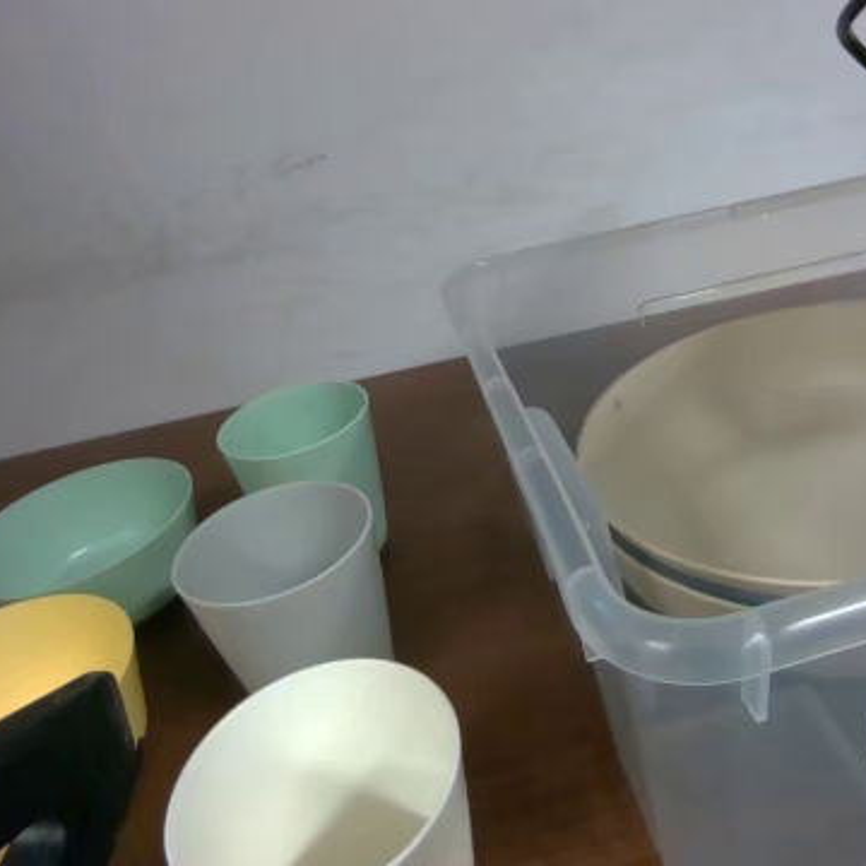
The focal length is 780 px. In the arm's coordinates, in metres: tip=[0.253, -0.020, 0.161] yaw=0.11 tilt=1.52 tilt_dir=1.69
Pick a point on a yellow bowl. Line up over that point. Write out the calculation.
Yellow bowl: pixel (32, 645)
Spot straight below the gripper: below the picture
Gap right in the picture ≈ -0.235 m
Gap up in the picture ≈ 0.186 m
Picture right, in the arm's axes = (cos(yaw), sin(yaw)) = (cos(0.11), sin(0.11)) = (0.994, 0.110)
Picture up, in the arm's axes = (-sin(yaw), cos(yaw)) = (-0.110, 0.994)
Move = gap right × picture right + gap up × picture up = -0.235 × (0.994, 0.110) + 0.186 × (-0.110, 0.994) = (-0.254, 0.159) m
Goal = tip + move = (0.253, -0.020) + (-0.254, 0.159) = (-0.001, 0.139) m
Length of the move = √((-0.254)² + 0.159²) = 0.300 m
Lined up to begin with (within 0.02 m)? 0.300 ≥ 0.02, so no
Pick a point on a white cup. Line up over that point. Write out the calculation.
White cup: pixel (277, 566)
Spot straight below the gripper: below the picture
Gap right in the picture ≈ -0.120 m
Gap up in the picture ≈ 0.196 m
Picture right, in the arm's axes = (cos(yaw), sin(yaw)) = (cos(0.11), sin(0.11)) = (0.994, 0.110)
Picture up, in the arm's axes = (-sin(yaw), cos(yaw)) = (-0.110, 0.994)
Move = gap right × picture right + gap up × picture up = -0.120 × (0.994, 0.110) + 0.196 × (-0.110, 0.994) = (-0.141, 0.182) m
Goal = tip + move = (0.253, -0.020) + (-0.141, 0.182) = (0.112, 0.162) m
Length of the move = √((-0.141)² + 0.182²) = 0.230 m
Lined up to begin with (within 0.02 m)? 0.230 ≥ 0.02, so no
